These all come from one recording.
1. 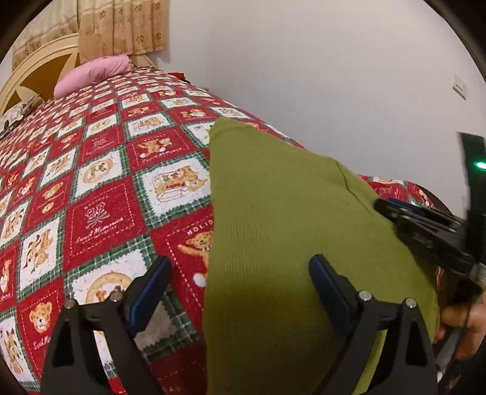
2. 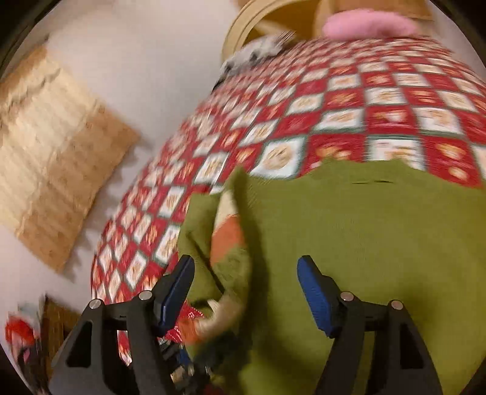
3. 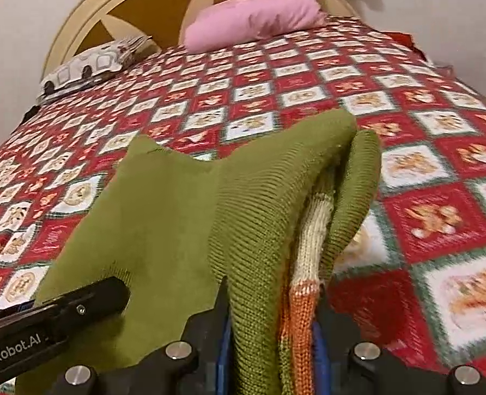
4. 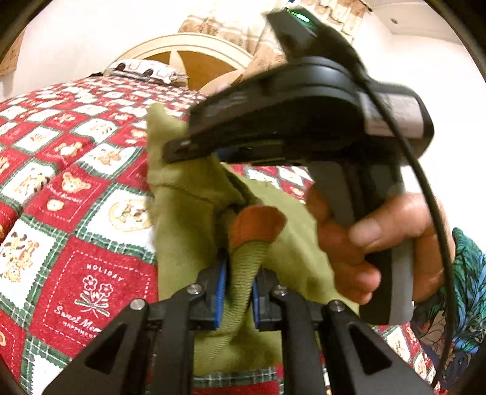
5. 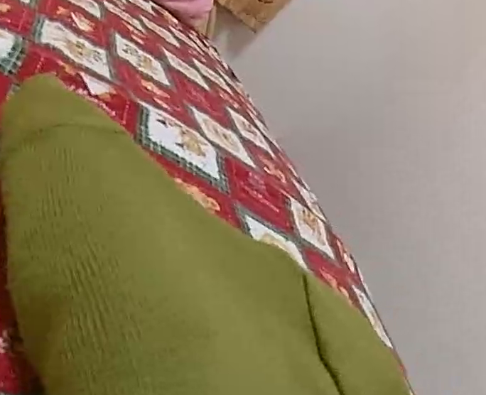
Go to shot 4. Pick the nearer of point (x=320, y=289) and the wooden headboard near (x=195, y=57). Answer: point (x=320, y=289)
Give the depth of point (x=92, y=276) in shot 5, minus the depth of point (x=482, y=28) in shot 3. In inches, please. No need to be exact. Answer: -44 inches
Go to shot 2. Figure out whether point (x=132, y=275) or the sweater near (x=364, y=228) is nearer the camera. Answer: the sweater near (x=364, y=228)
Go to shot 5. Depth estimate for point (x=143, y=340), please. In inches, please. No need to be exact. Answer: 4 inches
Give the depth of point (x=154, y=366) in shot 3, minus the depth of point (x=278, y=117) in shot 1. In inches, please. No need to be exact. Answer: -45 inches
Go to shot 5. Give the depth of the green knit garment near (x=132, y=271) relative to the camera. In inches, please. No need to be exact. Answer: 4 inches
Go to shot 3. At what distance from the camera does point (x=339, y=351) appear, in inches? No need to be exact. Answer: 3 inches
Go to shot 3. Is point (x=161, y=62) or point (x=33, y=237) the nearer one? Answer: point (x=33, y=237)
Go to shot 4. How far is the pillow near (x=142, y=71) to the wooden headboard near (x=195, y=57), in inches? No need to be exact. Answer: 19 inches
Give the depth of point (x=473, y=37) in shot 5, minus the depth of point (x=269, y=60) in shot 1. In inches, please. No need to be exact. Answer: 23 inches
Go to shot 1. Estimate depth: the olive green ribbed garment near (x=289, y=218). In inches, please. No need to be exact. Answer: 5 inches
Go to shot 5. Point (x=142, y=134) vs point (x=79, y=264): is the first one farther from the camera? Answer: yes
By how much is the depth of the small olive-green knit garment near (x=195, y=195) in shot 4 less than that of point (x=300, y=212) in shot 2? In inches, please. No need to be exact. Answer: 3 inches
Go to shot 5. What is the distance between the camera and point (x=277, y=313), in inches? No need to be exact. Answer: 7 inches
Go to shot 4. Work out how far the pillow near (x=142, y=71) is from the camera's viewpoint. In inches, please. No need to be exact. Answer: 36 inches
